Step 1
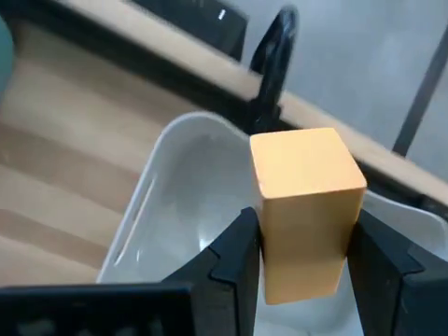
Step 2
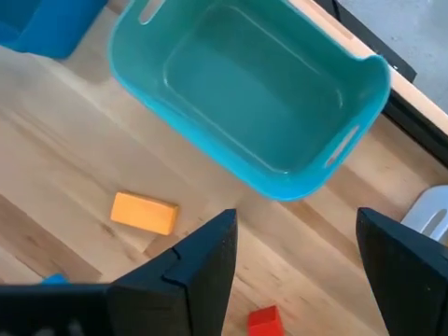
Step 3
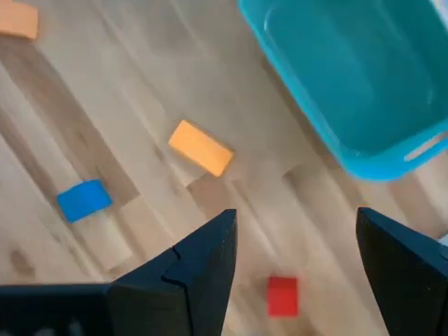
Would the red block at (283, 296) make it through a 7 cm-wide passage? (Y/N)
Y
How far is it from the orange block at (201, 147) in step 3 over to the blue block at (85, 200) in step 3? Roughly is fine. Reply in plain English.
~12 cm
